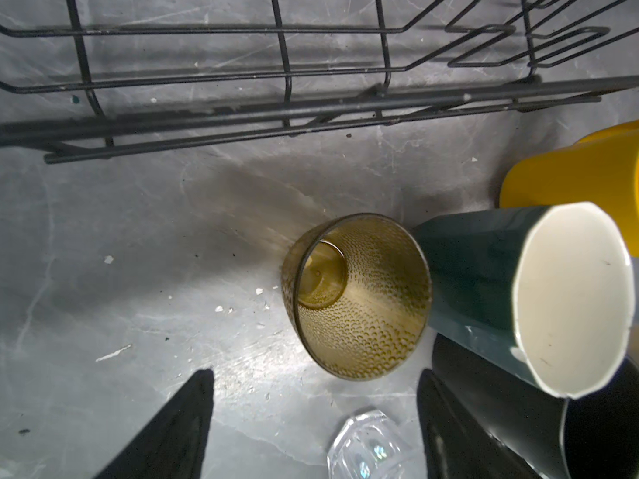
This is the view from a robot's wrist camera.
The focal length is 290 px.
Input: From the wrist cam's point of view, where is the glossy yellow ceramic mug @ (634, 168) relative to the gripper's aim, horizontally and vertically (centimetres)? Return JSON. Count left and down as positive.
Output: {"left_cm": -19.1, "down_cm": -3.6}
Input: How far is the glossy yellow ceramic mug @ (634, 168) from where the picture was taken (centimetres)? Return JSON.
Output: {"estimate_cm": 17.3}
